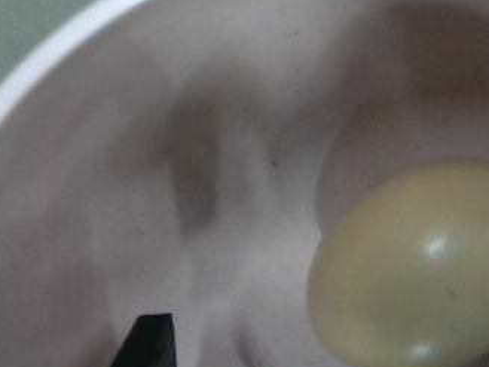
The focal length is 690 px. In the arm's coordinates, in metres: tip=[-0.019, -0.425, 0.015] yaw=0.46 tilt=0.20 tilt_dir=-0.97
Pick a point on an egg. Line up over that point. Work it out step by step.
Egg: at (436, 265)
Going straight down, the gripper lands at: (380, 330)
Gap right in the picture ≈ 0.010 m
Gap up in the picture ≈ 0.025 m
Picture right, in the arm's axes = (cos(yaw), sin(yaw)) = (cos(0.46), sin(0.46)) = (0.896, 0.444)
Picture up, in the arm's axes = (-sin(yaw), cos(yaw)) = (-0.444, 0.896)
Move = gap right × picture right + gap up × picture up = 0.010 × (0.896, 0.444) + 0.025 × (-0.444, 0.896) = (-0.002, 0.027) m
Target = tip + move = (-0.019, -0.425) + (-0.002, 0.027) = (-0.021, -0.398) m
Length of the move = √((-0.002)² + 0.027²) = 0.027 m
Lined up before the move (within 0.02 m)? 0.027 ≥ 0.02, so no
